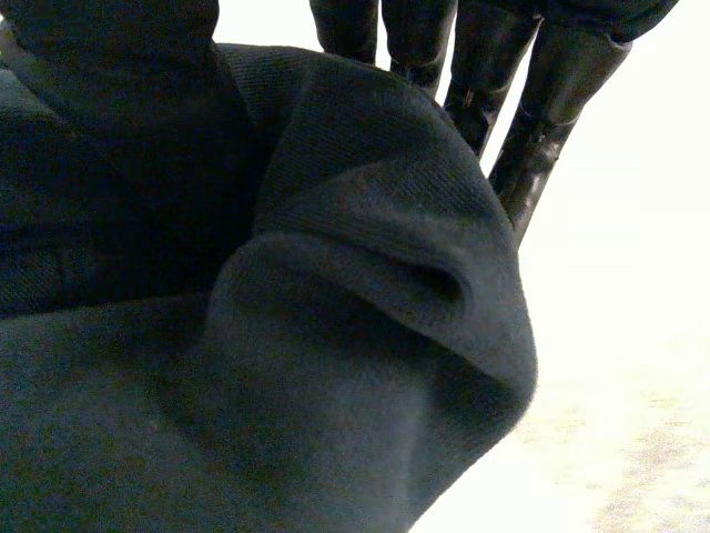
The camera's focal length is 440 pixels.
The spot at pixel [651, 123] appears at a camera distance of 455 millimeters.
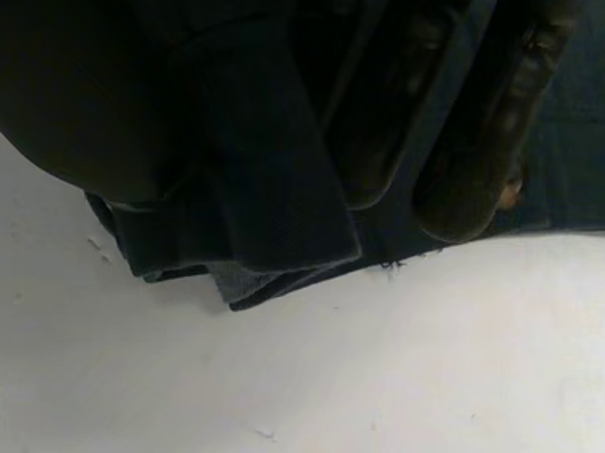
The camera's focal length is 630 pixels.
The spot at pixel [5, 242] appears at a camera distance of 131 millimeters.
